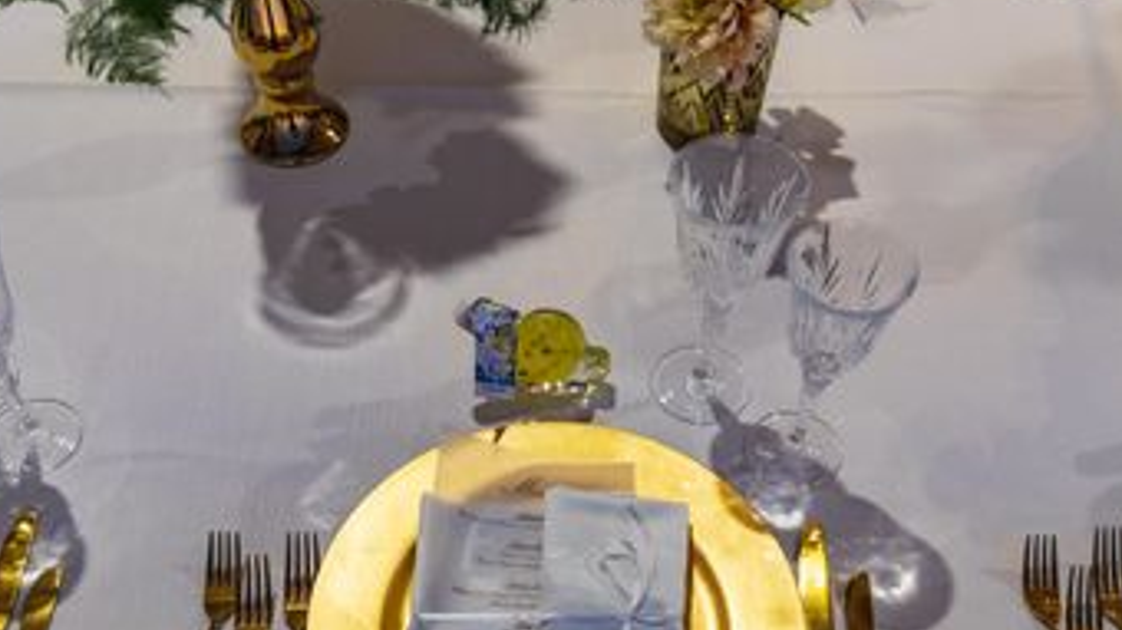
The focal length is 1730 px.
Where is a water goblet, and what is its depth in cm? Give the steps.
Location: (724, 258)
Edge pixels: (691, 420), (750, 136)
Apparent size = sqrt((750 - 691)^2 + (420 - 136)^2) = 290 px
Actual size ≈ 21.0 cm
Depth = focal length * actual size / apparent size = 1730 * 21.0 / 290 = 125.3 cm
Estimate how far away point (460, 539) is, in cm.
114.5
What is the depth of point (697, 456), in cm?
123.8
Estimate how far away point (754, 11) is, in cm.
123.9
